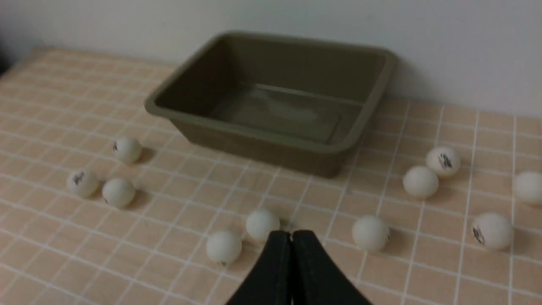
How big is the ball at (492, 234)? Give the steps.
Real size ≈ 3.7 cm
Edges: (492, 212), (492, 249)
Size in pixels = 249 − 212 = 37 px
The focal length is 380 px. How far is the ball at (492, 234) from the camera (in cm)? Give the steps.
Depth = focal length × real size ÷ size in pixels = 380 × 3.7 ÷ 37 = 38.0 cm
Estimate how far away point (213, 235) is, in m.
0.43
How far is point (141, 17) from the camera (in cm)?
71.2
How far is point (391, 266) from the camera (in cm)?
41.4
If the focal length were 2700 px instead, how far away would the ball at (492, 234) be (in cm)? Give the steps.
Depth = focal length × real size ÷ size in pixels = 2700 × 3.7 ÷ 37 = 270.0 cm
